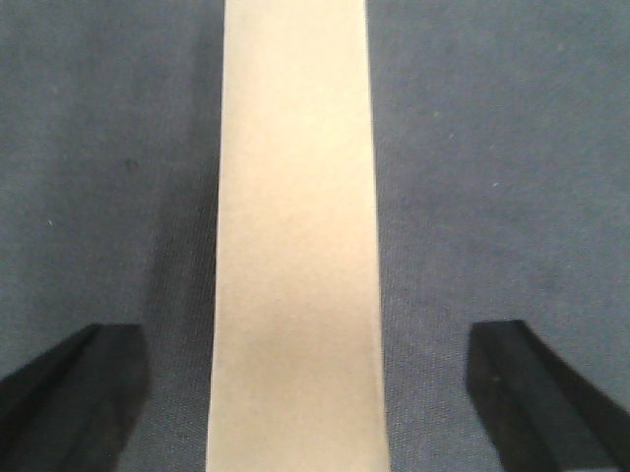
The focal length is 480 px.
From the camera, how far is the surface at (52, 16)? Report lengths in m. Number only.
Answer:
0.344
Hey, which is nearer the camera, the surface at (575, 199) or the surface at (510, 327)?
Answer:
surface at (510, 327)
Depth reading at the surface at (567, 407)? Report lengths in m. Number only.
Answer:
0.076
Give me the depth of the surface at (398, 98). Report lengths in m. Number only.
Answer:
0.346
